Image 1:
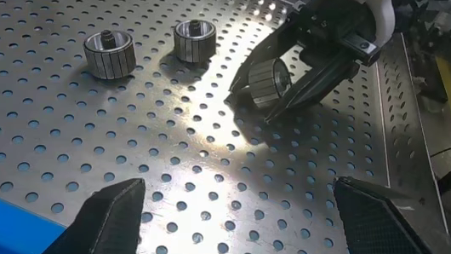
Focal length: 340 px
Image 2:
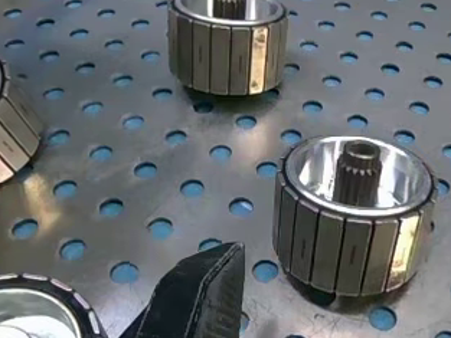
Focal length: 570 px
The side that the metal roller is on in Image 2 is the right.
